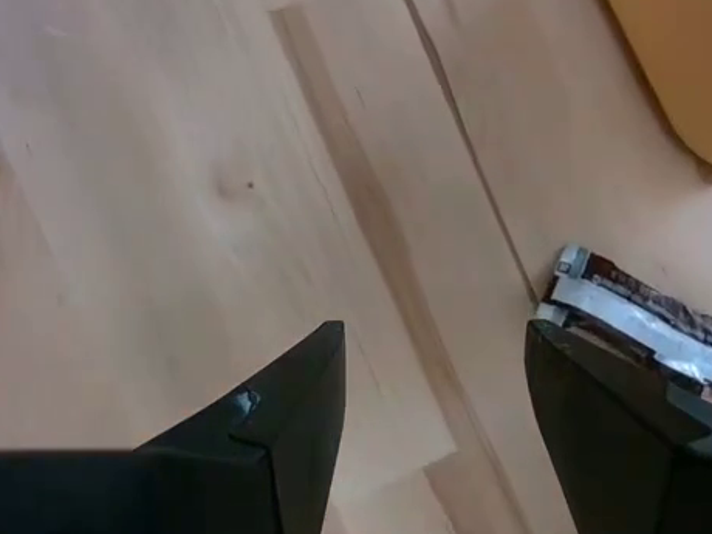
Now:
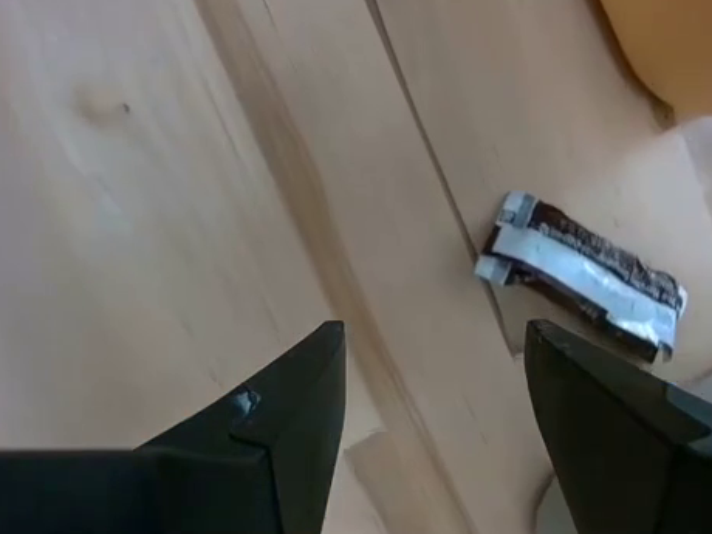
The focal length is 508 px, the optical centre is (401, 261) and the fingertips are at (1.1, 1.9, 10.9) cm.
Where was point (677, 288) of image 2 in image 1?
out of view
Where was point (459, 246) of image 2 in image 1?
[522, 294]
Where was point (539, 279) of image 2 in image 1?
[592, 323]
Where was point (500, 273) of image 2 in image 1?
[558, 317]
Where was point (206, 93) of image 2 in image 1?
[311, 167]
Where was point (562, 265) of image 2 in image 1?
[613, 311]
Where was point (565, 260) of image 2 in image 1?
[616, 307]
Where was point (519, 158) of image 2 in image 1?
[574, 215]
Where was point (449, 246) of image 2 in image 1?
[513, 294]
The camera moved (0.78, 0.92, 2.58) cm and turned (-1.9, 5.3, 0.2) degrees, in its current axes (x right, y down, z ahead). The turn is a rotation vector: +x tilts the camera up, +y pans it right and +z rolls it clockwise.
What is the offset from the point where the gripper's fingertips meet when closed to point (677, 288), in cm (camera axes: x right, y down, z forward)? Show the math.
Match in image 1: out of view, so can't triangulate
Estimated depth ≈ 16.2 cm
Right of the camera = (x - centre x) * depth / focal length = (677 - 401) * 16.2 / 508 = 8.8 cm
Down from the camera = (y - centre y) * depth / focal length = (288 - 261) * 16.2 / 508 = 0.9 cm
Offset = (right, down, depth) - fingertips = (8.8, 0.9, 16.2) - (1.1, 1.9, 10.9) = (7.7, -1.0, 5.3) cm
Is that point where the fingertips would close? no
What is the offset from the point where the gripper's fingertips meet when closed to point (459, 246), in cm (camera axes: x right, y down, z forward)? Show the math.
Match in image 1: (522, 294)
Lens distortion: small
Corrected for the turn = (522, 294) rotated by (1.9, -5.3, -0.2) degrees = (473, 276)
Disparity in y = 276 - 246 = 30 px
Pixels from centre = 276 - 261 = 15 px
Depth = (focal length * move down - pixels from centre * move ahead) / disparity = (508 * 0.92 - 15 * 2.58) / 30 = (467.36 - 38.7) / 30 = 428.66 / 30 = 14.3 cm
Right of the camera = (x - centre x) * depth / focal length = (459 - 401) * 14.3 / 508 = 1.6 cm
Down from the camera = (y - centre y) * depth / focal length = (246 - 261) * 14.3 / 508 = -0.4 cm
Offset = (right, down, depth) - fingertips = (1.6, -0.4, 14.3) - (1.1, 1.9, 10.9) = (0.5, -2.3, 3.4) cm
Is that point where the fingertips would close? no
